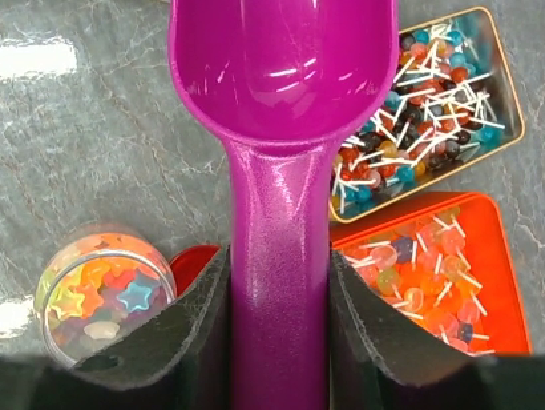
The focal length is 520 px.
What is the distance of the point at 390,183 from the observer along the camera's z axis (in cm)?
42.2

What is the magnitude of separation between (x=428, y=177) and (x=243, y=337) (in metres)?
0.330

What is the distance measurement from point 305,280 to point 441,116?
1.166ft

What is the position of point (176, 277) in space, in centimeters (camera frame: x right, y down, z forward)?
(-6.9, 5.2, 38.0)

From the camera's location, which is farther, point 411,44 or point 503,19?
point 503,19

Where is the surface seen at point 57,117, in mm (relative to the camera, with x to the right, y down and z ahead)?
(-146, -60, 356)

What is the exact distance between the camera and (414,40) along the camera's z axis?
1.379 ft

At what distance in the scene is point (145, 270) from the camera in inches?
13.53

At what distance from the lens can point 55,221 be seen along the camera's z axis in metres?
0.358

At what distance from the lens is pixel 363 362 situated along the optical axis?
74 mm

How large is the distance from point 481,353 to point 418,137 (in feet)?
0.666

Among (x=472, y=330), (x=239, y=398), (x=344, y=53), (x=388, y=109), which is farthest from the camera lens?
(x=472, y=330)

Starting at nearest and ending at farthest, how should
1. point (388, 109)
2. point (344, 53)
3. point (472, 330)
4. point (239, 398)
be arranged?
point (239, 398) < point (344, 53) < point (388, 109) < point (472, 330)

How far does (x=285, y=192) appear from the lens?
11.8 cm

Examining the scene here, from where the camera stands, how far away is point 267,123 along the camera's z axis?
0.128 meters

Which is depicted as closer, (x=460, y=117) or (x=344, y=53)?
(x=344, y=53)

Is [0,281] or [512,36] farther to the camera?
[512,36]

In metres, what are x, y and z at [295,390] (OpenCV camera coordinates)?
(0.005, 0.040, 0.112)

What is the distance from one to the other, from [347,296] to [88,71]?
0.311 metres

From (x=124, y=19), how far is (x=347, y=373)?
345 mm

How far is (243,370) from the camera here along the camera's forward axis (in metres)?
0.112

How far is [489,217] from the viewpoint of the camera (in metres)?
0.416

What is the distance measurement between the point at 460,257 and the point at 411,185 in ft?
0.310
